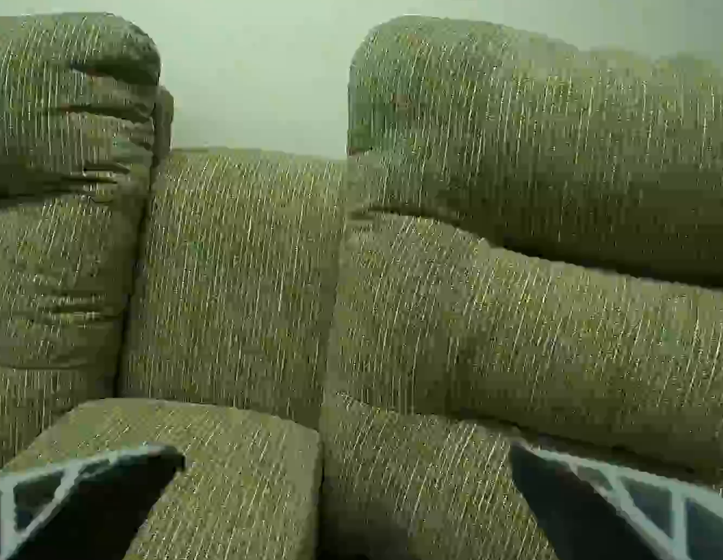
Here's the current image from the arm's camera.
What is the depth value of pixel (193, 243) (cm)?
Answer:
72.5 centimetres
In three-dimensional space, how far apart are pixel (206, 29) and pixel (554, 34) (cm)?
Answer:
63.4 centimetres
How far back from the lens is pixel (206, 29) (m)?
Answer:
0.958 metres
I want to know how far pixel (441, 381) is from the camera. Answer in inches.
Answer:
23.4 inches
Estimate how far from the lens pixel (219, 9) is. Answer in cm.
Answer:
94.7 centimetres
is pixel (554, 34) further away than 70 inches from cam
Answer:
no
